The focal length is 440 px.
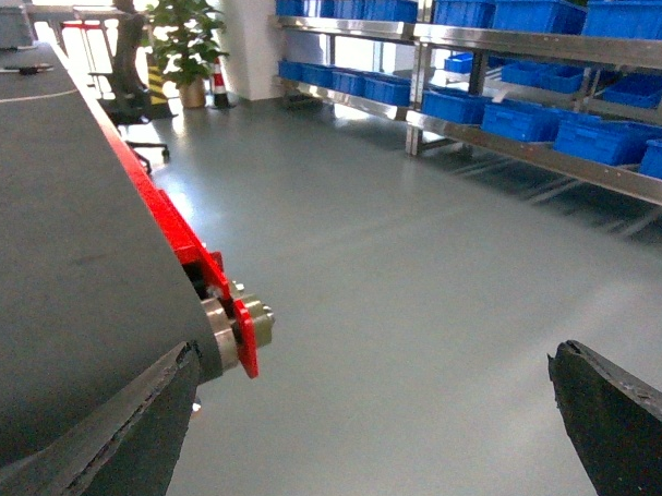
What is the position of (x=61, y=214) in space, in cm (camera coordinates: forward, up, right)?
(67.0, 5.1, -41.1)

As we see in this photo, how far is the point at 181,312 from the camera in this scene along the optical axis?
466mm

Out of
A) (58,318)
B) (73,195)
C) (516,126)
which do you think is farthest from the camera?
(516,126)

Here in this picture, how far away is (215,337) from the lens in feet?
1.503

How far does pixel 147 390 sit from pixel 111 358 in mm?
385

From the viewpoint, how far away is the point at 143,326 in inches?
17.56

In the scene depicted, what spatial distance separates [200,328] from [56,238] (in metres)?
0.296

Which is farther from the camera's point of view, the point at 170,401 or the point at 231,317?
the point at 231,317

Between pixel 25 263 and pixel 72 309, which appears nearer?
pixel 72 309

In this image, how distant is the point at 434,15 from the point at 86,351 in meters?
3.041

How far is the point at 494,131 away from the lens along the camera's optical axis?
8.543 ft

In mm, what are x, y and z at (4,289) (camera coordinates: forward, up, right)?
(492, -47, -367)

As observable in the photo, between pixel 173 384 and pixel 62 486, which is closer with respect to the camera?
pixel 62 486

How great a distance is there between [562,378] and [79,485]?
0.097 meters

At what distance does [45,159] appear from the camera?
0.889m

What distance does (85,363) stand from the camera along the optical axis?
40.6 cm

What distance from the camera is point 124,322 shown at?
1.477 ft

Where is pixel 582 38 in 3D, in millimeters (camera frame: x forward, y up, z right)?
(2076, 994, 1193)

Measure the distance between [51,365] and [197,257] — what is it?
215 millimetres

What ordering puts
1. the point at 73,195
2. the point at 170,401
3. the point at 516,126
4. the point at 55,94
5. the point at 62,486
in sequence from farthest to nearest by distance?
the point at 516,126, the point at 55,94, the point at 73,195, the point at 170,401, the point at 62,486

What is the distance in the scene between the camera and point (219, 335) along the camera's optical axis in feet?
1.518

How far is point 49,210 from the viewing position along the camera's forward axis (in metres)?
0.682

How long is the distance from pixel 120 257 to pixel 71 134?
0.659 metres
